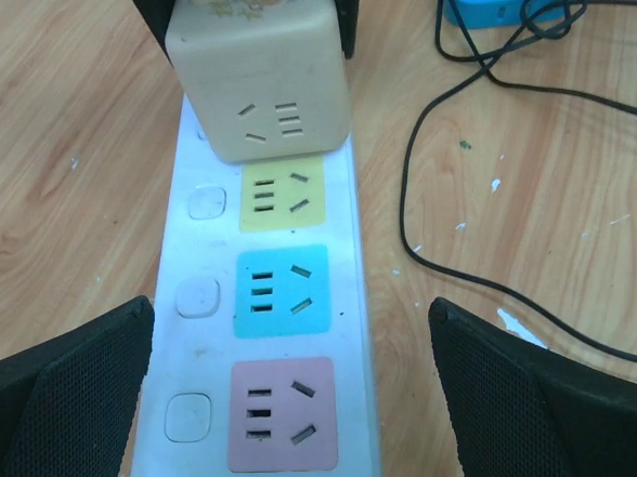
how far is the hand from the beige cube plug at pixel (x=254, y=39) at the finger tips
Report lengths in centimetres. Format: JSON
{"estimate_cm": 8.4}
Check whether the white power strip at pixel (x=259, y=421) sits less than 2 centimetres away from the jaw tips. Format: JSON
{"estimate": false}
